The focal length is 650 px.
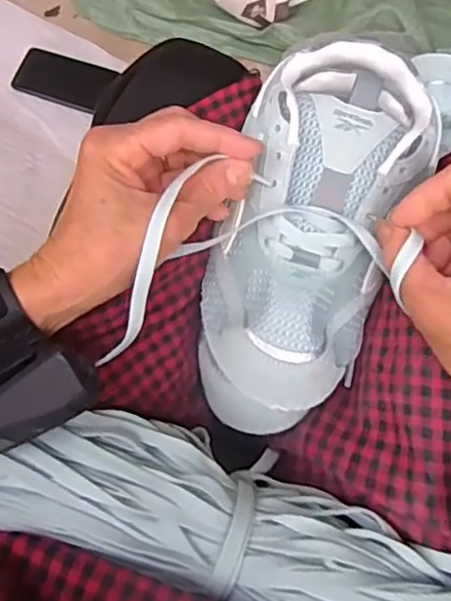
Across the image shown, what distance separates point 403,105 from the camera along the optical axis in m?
0.39

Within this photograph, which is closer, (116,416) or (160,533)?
(160,533)

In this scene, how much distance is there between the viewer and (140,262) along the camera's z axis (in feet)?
1.08

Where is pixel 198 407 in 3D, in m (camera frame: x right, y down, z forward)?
(-0.019, 0.065, 0.431)

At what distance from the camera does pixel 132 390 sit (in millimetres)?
399

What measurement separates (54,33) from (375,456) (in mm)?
801

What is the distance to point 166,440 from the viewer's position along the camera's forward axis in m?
0.37

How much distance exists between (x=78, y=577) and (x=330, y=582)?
11.6 centimetres

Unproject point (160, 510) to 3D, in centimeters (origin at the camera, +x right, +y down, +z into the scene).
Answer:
(-3.4, 10.1, 34.5)

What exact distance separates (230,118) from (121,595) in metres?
0.26

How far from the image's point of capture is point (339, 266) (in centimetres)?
37.9

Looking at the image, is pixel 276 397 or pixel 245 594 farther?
pixel 276 397

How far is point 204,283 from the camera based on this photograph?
41.1cm

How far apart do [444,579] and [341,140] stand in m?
0.22

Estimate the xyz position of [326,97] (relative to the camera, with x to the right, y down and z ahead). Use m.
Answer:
(0.057, -0.117, 0.367)

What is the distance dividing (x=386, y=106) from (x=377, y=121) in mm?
17

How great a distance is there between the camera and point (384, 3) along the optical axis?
2.827ft

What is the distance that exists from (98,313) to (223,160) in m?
0.12

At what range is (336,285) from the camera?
386 mm

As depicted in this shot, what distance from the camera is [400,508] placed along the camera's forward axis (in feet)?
1.21

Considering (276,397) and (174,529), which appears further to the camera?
(276,397)
